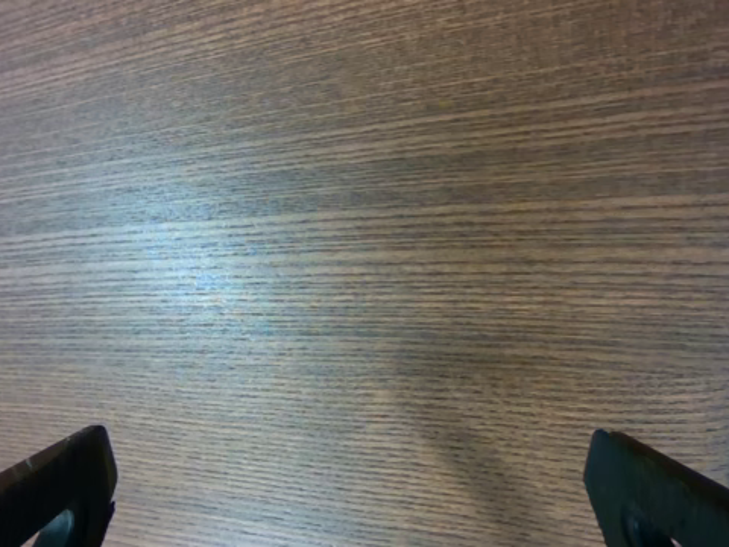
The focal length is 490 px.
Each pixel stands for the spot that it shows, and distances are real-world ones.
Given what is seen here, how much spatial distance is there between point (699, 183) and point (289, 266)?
113mm

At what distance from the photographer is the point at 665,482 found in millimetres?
73

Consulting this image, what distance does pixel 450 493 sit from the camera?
0.141 meters

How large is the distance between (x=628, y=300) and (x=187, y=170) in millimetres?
139

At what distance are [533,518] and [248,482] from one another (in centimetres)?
8.8

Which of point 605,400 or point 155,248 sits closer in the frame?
point 605,400

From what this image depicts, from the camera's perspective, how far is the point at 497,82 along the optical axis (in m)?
0.134

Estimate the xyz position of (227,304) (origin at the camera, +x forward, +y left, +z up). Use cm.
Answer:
(16.1, 4.5, -1.0)

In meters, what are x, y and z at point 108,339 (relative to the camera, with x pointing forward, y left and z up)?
(0.177, 0.093, -0.024)

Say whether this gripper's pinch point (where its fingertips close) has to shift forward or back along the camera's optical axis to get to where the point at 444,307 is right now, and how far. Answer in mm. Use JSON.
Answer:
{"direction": "forward", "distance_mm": 45}

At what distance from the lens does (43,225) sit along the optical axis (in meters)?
0.185

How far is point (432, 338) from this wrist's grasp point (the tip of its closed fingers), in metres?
0.053

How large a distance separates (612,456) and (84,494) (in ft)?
0.304

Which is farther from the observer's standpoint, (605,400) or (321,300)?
(321,300)

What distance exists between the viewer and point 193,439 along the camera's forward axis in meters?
0.167

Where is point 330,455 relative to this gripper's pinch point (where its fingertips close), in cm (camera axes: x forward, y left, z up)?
(5.7, 1.0, -2.1)

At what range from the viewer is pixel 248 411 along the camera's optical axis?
0.525 feet

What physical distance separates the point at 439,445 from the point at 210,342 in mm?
81

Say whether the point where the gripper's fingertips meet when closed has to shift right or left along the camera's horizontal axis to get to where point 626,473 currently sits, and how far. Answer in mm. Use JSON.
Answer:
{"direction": "right", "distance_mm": 45}

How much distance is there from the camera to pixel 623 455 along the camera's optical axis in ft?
0.277

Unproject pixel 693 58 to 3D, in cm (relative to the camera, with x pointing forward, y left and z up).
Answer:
(11.9, -8.0, 5.3)

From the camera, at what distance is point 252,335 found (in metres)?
0.159

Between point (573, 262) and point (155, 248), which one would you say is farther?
point (155, 248)

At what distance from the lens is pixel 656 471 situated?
0.247ft

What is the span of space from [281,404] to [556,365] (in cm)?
8.3
